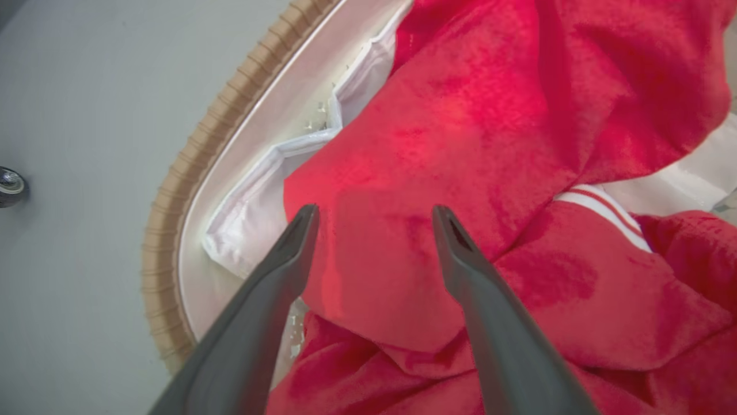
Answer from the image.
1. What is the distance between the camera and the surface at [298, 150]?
About 5.9 in.
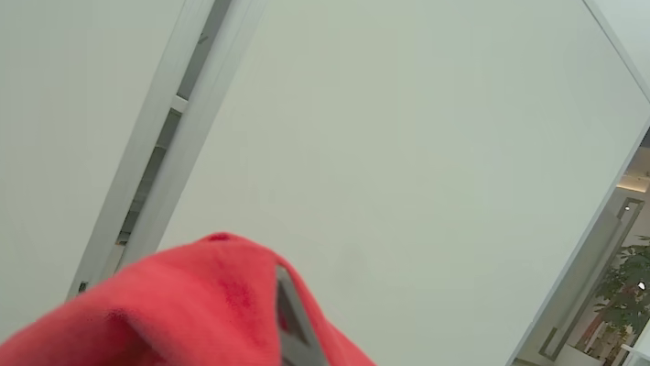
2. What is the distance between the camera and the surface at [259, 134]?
About 24.2 in.
